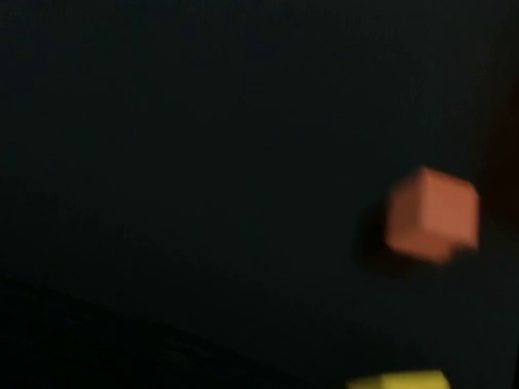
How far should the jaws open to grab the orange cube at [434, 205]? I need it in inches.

Best guess: 2.2 inches.

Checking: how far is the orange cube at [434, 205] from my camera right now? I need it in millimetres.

Its depth is about 361 millimetres.

